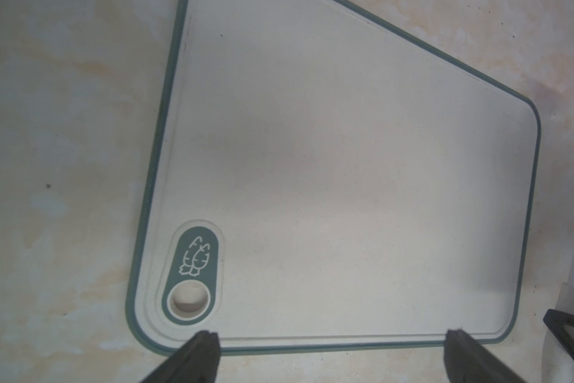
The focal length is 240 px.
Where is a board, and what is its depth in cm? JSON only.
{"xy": [344, 178], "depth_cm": 21.5}
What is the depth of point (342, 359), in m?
0.219
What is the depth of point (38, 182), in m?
0.143
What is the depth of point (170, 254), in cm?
16.7
